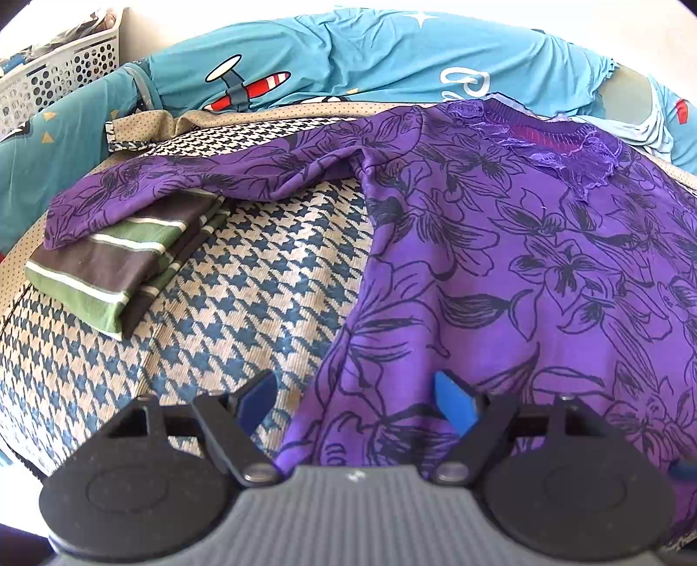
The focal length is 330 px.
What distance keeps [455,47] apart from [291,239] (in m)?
0.40

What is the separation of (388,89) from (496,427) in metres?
0.49

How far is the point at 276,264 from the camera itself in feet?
0.77

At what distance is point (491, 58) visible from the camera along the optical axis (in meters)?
0.36

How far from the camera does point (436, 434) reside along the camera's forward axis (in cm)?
14.1

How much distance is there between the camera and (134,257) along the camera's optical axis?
0.20m

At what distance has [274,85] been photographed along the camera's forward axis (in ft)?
1.41

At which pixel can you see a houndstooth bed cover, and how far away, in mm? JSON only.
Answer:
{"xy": [244, 305], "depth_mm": 204}

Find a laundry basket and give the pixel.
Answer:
(57, 79)

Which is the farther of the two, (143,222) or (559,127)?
(559,127)

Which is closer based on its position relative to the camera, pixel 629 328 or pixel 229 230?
pixel 629 328

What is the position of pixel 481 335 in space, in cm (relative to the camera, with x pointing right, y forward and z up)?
(7.4, 18.1, -2.1)

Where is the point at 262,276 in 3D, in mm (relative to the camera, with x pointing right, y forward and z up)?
(-67, 224, 16)

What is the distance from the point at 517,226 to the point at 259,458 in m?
0.26

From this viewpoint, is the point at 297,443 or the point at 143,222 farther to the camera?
the point at 143,222

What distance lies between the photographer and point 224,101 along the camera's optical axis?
44.0 centimetres

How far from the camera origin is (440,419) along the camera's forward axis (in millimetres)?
146

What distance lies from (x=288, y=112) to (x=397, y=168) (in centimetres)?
24.7

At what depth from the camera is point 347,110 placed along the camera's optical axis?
0.41 m
